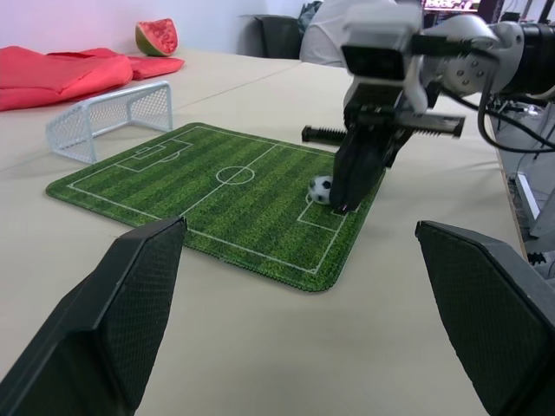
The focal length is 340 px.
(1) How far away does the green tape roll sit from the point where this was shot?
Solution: No green tape roll visible.
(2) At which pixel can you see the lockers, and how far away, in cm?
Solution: Not visible.
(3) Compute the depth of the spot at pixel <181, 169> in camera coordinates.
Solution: Roughly 30.5 cm.
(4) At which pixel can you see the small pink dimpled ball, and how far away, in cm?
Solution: Not in the image.
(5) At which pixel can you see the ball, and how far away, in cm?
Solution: <320, 190>, 26.0 cm
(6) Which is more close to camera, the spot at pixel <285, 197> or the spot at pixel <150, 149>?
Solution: The spot at pixel <285, 197>.
